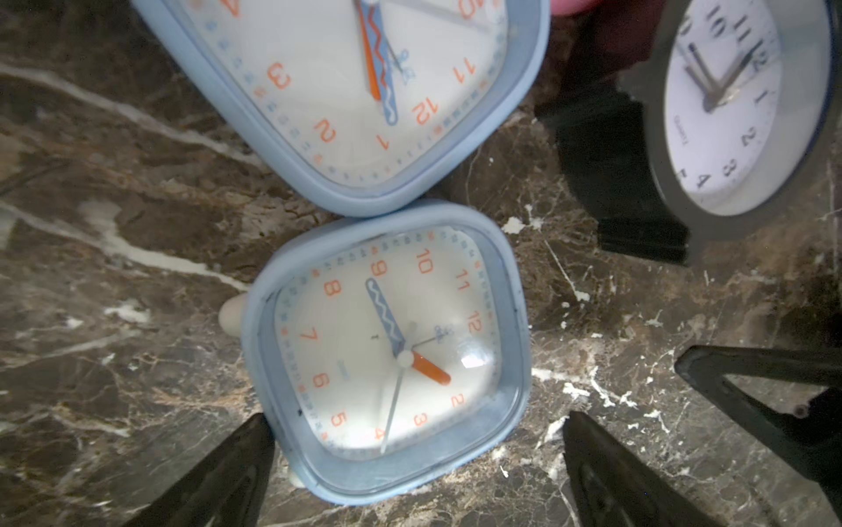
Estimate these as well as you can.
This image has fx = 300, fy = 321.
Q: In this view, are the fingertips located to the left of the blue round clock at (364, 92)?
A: no
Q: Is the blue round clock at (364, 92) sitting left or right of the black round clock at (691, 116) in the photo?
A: left
